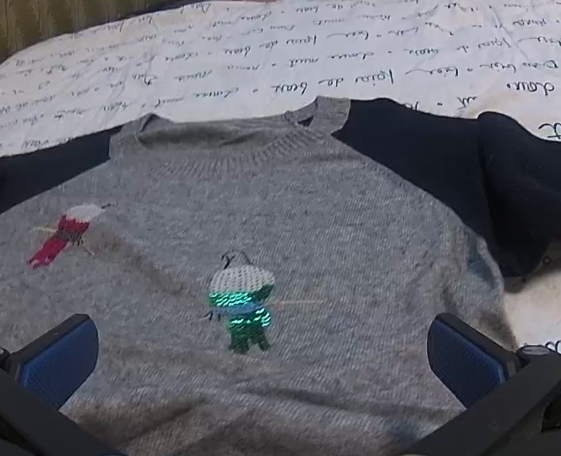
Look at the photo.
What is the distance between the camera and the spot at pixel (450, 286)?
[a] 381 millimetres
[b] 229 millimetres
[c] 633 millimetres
b
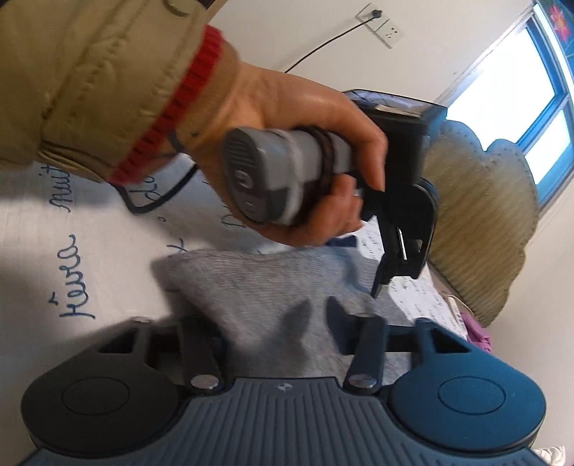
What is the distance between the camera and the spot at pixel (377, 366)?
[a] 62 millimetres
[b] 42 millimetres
a
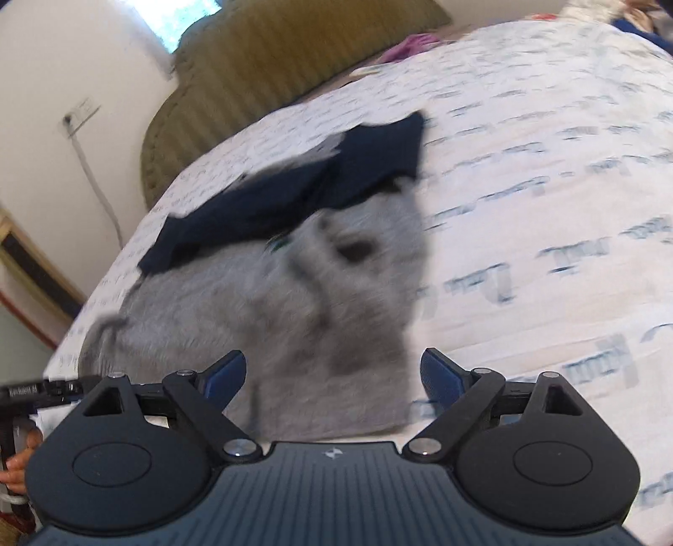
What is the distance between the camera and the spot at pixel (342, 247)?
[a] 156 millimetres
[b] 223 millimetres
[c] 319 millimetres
b
